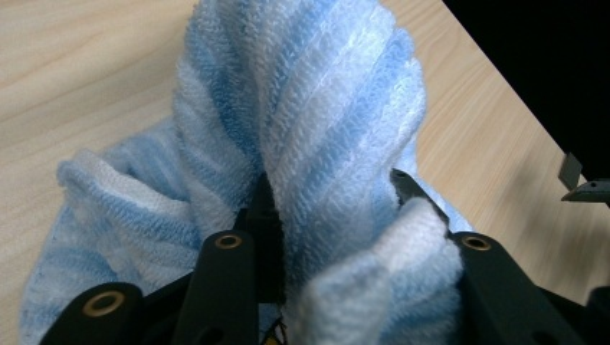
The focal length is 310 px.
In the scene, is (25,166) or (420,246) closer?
(420,246)

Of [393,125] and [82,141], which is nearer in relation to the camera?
[393,125]

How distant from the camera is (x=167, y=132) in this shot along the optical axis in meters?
0.144

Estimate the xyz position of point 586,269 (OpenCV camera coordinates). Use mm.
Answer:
(246, 85, 272)

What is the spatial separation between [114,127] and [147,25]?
6.5 cm

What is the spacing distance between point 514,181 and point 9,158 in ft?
1.098

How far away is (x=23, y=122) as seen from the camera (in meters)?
0.131

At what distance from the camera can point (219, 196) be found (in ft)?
0.343

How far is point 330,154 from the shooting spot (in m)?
0.073

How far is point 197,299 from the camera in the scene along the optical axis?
5.6 cm

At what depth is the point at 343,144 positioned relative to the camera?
7.3 cm

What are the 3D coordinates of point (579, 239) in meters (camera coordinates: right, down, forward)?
(0.250, 0.061, 0.282)

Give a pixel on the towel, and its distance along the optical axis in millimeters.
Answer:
(317, 108), 75 millimeters

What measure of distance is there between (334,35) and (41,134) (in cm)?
13.4

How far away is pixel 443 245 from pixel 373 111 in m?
0.035

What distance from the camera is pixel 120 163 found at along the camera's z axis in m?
0.124

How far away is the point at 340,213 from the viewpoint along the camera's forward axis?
0.236 ft

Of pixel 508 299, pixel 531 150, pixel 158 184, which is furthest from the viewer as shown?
pixel 531 150
